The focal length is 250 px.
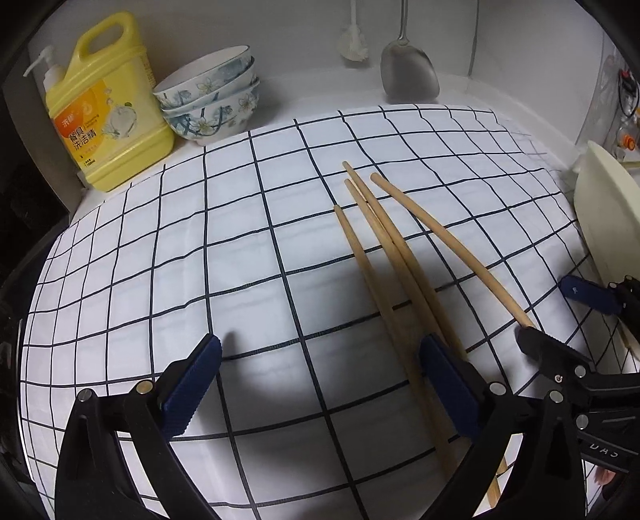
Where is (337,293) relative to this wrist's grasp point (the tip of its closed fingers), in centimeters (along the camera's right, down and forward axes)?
(1.0, -2.1, 0.1)

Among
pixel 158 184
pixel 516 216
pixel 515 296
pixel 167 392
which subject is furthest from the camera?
pixel 158 184

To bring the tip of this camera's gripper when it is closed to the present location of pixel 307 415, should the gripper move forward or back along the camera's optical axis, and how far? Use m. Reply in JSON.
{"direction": "back", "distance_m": 0.032}

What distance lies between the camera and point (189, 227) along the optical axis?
0.165 meters

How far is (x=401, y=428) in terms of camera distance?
91 mm

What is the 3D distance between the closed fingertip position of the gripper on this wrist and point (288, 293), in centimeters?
2.7

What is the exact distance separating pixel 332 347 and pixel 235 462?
0.255ft

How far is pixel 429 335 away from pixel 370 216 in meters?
0.085

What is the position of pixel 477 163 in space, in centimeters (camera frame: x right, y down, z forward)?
(15.7, -10.4, 19.2)

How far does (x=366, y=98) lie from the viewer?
0.951ft

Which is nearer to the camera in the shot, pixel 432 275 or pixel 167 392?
pixel 167 392

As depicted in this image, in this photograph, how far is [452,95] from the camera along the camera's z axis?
0.322 metres

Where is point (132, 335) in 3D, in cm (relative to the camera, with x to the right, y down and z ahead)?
(-12.3, 4.4, 12.2)

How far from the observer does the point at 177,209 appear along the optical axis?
17.6 cm

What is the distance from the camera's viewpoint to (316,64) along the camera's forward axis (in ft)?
0.872

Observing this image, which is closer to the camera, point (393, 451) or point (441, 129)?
point (393, 451)

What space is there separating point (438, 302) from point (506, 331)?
0.049 metres

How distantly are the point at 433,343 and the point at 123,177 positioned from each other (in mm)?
352

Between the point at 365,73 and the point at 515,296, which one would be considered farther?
the point at 365,73

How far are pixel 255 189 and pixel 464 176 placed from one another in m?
0.180

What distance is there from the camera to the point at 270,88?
27.3 centimetres

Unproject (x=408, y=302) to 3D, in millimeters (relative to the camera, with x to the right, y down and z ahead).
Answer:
(48, 19, 125)

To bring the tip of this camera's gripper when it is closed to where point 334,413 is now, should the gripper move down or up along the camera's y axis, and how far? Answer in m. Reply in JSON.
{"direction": "down", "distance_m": 0.032}

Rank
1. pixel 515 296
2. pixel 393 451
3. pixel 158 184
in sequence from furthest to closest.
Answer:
pixel 158 184
pixel 515 296
pixel 393 451

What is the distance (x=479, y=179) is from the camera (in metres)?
0.178

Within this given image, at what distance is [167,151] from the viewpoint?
0.237 metres

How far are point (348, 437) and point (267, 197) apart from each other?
164mm
